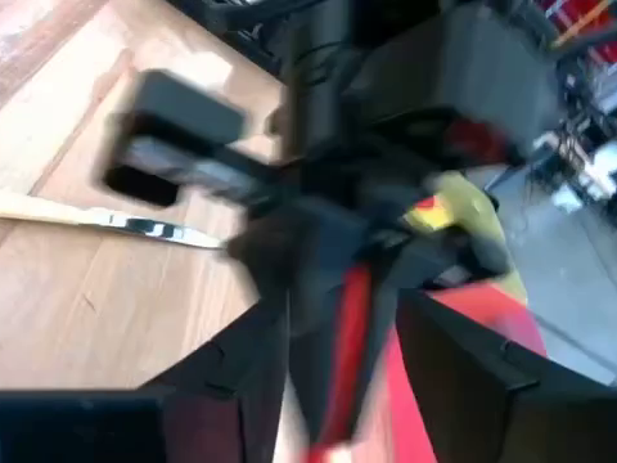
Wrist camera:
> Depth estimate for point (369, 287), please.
15.7 cm
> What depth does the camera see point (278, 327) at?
8.3 cm
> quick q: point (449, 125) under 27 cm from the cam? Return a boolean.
True
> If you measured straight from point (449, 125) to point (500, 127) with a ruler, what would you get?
1.5 cm
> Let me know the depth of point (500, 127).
12.7 cm
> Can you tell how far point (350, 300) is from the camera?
15.3 cm
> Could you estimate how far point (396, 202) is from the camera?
15.8 cm
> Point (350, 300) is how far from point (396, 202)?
4.1 cm
